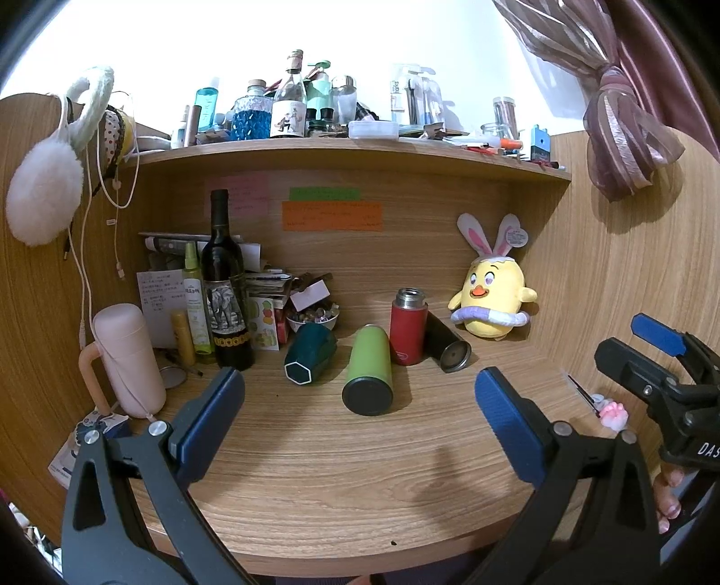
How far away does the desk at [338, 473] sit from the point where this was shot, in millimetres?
252 mm
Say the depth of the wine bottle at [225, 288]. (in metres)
0.378 m
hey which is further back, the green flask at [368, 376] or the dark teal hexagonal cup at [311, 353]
the dark teal hexagonal cup
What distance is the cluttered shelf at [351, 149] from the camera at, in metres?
0.330 m
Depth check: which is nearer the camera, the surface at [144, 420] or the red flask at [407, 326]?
the surface at [144, 420]
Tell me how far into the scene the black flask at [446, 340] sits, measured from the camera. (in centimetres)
43.9 cm
